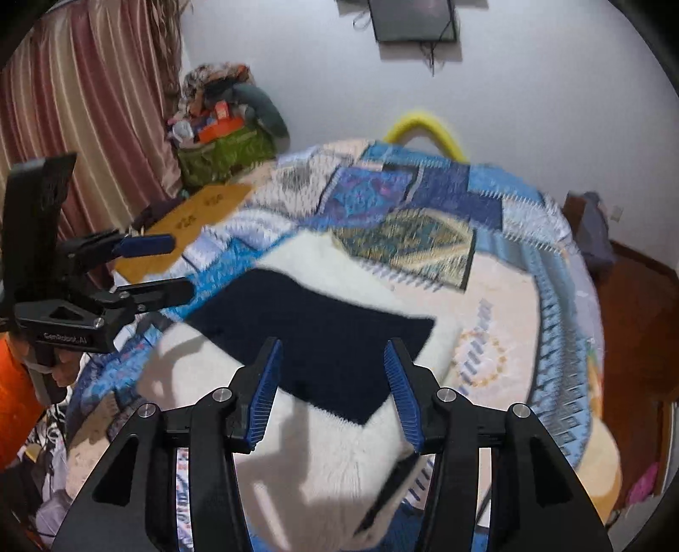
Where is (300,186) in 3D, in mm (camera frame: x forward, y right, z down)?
(655, -81, -248)

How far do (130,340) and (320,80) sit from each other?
60.49 inches

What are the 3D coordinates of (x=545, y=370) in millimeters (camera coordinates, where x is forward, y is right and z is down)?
(176, 201, 83)

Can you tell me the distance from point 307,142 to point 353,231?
1393mm

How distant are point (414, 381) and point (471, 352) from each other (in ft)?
0.53

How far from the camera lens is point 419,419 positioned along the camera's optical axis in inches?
2.61

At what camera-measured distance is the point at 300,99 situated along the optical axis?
133.1cm

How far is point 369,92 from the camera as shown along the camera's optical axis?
1.14 metres

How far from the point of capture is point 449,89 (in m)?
0.94

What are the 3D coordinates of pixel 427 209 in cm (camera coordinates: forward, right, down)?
(47.3, 18.6, -13.9)

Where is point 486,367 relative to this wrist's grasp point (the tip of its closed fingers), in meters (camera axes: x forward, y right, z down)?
(0.068, 0.138, 0.040)

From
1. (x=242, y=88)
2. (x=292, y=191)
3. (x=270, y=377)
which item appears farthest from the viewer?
(x=242, y=88)

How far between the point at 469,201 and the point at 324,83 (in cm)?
124.4

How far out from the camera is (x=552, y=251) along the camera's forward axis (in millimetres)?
332

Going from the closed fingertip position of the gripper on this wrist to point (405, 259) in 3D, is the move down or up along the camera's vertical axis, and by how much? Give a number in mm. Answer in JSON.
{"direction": "up", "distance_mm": 63}

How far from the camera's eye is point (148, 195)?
4.527 feet

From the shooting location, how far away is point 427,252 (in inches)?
12.39

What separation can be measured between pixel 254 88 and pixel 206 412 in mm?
1767

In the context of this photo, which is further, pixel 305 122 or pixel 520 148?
pixel 305 122

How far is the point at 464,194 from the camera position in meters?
0.50

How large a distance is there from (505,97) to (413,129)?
54.7 cm

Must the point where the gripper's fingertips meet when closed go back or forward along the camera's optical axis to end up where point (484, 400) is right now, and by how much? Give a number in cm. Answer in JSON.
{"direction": "forward", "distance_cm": 5.5}

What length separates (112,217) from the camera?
1.17 metres

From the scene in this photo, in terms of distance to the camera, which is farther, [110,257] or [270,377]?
[110,257]

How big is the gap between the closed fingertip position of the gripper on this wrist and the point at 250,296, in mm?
126

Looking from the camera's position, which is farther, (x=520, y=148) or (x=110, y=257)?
(x=520, y=148)

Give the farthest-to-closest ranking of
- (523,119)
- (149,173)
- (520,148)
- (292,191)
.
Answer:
1. (149,173)
2. (520,148)
3. (523,119)
4. (292,191)
